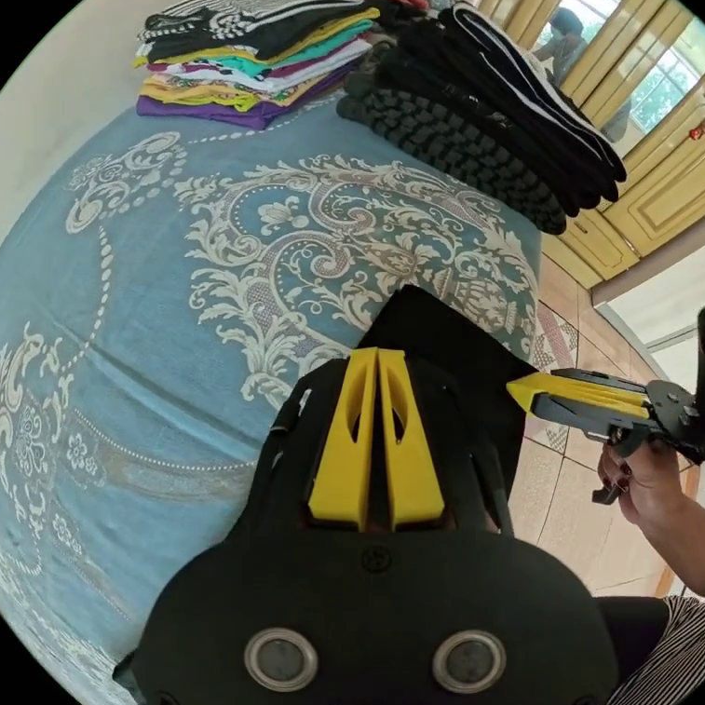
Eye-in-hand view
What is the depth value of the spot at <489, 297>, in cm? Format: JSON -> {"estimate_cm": 23}
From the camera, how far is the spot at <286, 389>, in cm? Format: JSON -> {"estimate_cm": 19}
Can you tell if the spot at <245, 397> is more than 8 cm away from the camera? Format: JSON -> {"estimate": true}
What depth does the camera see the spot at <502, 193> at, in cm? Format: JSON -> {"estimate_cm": 28}
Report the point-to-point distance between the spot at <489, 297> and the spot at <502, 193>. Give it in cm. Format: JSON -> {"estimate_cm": 18}
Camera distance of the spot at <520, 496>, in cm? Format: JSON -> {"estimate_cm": 68}
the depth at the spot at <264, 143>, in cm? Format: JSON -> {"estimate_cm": 27}
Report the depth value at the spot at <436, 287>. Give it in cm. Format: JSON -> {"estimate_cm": 23}
